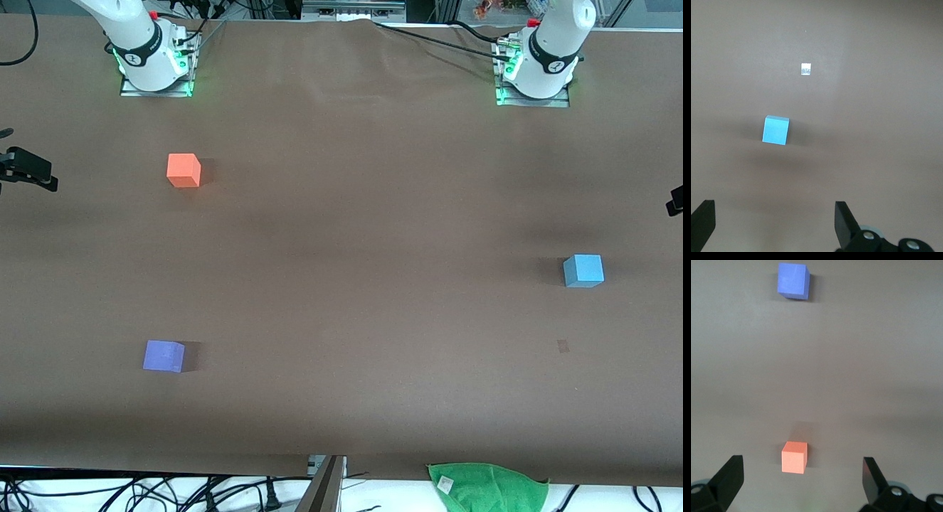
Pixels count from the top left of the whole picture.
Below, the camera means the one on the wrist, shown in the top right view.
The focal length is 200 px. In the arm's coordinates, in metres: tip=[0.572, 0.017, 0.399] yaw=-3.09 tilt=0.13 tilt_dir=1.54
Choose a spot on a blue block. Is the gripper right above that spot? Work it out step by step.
Blue block: at (776, 130)
Going straight down, the gripper lands at: (785, 123)
Offset right in the picture ≈ -0.026 m
Offset up in the picture ≈ -0.018 m
Picture right, in the arm's axes = (cos(yaw), sin(yaw)) = (cos(-3.09), sin(-3.09)) = (-0.999, -0.052)
Picture up, in the arm's axes = (-sin(yaw), cos(yaw)) = (0.052, -0.999)
Move = offset right × picture right + offset up × picture up = -0.026 × (-0.999, -0.052) + (-0.018) × (0.052, -0.999) = (0.025, 0.019) m
Goal = tip + move = (0.572, 0.017) + (0.025, 0.019) = (0.597, 0.036) m
Length of the move = √(0.025² + 0.019²) = 0.031 m
Lined up (within 0.02 m)? 0.031 ≥ 0.02, so no
